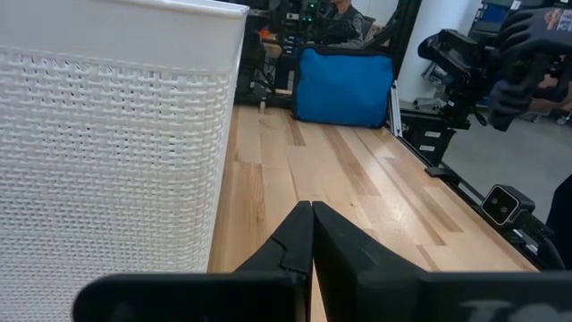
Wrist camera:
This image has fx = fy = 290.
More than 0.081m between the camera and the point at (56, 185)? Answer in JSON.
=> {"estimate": true}
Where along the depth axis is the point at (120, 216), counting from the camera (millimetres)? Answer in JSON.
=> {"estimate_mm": 156}
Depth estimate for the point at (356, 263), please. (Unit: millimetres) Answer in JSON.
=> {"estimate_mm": 62}
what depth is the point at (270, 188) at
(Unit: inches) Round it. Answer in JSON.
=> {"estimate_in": 16}
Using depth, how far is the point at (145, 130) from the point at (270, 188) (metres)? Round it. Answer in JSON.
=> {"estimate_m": 0.28}
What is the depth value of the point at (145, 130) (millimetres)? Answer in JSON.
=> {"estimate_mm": 133}
